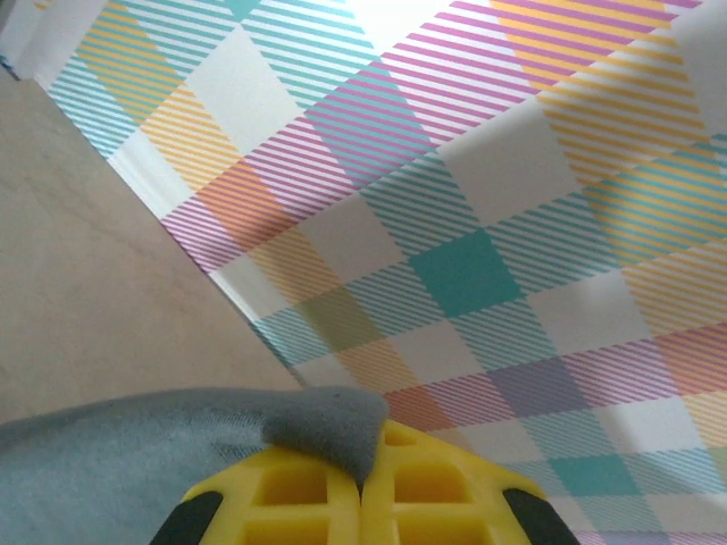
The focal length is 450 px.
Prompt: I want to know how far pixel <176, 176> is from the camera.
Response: About 49.2 cm

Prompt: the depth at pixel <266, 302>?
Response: About 57.2 cm

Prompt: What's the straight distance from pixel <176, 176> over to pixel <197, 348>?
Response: About 19.9 cm

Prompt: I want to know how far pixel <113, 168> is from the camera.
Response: About 51.4 cm

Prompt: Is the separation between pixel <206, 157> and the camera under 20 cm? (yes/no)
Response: No

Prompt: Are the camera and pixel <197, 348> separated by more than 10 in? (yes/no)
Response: Yes

